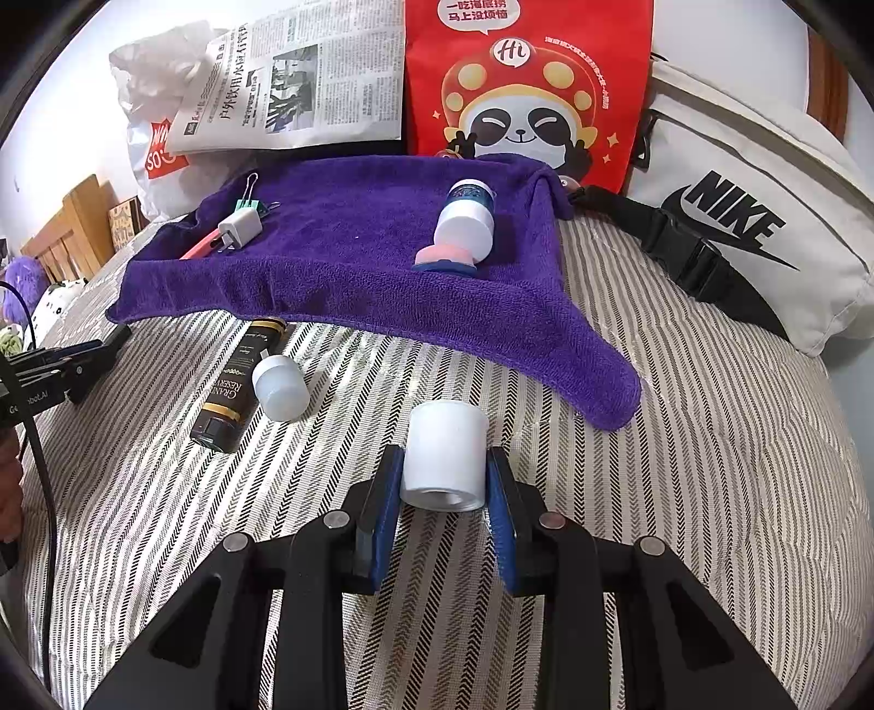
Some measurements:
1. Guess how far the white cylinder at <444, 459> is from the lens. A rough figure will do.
Roughly 10 cm from the viewpoint.
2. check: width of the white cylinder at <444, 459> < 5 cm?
yes
